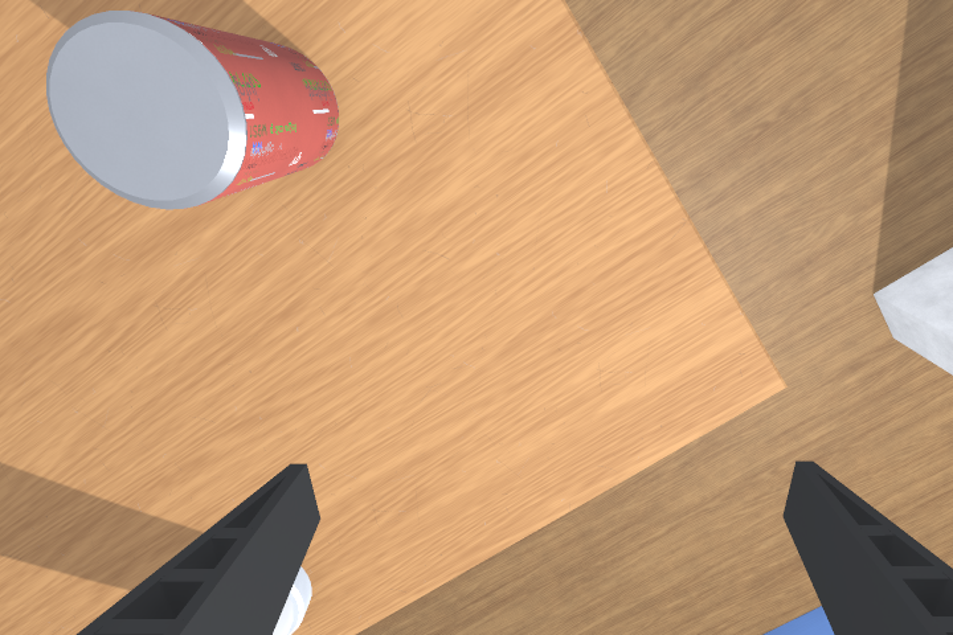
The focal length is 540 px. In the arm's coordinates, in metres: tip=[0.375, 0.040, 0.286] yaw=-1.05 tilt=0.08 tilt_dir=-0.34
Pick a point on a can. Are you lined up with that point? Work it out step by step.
Can: at (184, 109)
Where the gripper would land: (525, 240)
Gap right in the picture ≈ -0.120 m
Gap up in the picture ≈ 0.079 m
Picture right, in the arm's axes = (cos(yaw), sin(yaw)) = (cos(-1.05), sin(-1.05)) = (0.498, -0.867)
Picture up, in the arm's axes = (-sin(yaw), cos(yaw)) = (0.867, 0.498)
Move = gap right · picture right + gap up · picture up = -0.120 · (0.498, -0.867) + 0.079 · (0.867, 0.498) = (0.009, 0.143) m
Goal = tip + move = (0.375, 0.040) + (0.009, 0.143) = (0.384, 0.183) m
Length of the move = √(0.009² + 0.143²) = 0.143 m
Lined up (within 0.02 m)? 0.143 ≥ 0.02, so no
